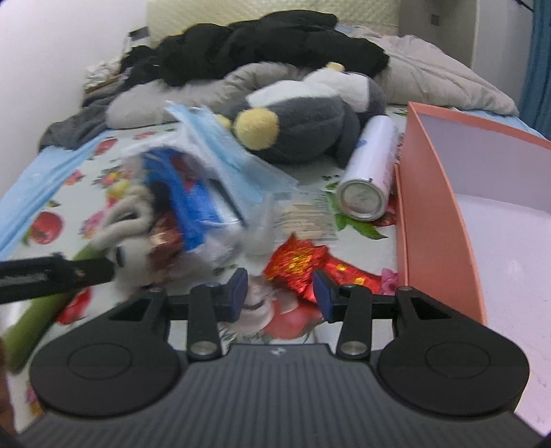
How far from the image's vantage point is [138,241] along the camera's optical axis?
0.663 feet

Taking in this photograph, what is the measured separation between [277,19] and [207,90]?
39.1 cm

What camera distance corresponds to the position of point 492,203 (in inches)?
10.75

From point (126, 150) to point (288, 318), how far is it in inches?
9.75

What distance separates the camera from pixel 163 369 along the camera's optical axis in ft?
0.15

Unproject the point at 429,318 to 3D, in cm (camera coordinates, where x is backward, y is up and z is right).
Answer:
(-7.1, -3.6, 5.1)

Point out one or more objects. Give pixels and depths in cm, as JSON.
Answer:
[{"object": "crumpled red foil wrapper", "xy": [296, 269], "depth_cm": 21.9}, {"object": "white spray can", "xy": [368, 179], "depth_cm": 24.9}, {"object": "orange box", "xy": [434, 193], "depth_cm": 15.3}]

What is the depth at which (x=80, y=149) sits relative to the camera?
0.51 meters

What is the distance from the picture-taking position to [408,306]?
0.07m

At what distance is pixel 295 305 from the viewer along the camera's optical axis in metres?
0.21

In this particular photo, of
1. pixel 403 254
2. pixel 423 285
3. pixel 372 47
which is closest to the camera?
pixel 423 285

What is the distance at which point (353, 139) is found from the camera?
0.35 meters

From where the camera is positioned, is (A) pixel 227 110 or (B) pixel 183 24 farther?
(B) pixel 183 24

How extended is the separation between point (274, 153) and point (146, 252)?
187mm

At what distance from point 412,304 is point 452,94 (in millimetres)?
702

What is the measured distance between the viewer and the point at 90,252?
23.6cm

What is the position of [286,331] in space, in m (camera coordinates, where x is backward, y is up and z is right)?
(-0.195, -0.098, 0.005)

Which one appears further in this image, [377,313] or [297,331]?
[297,331]
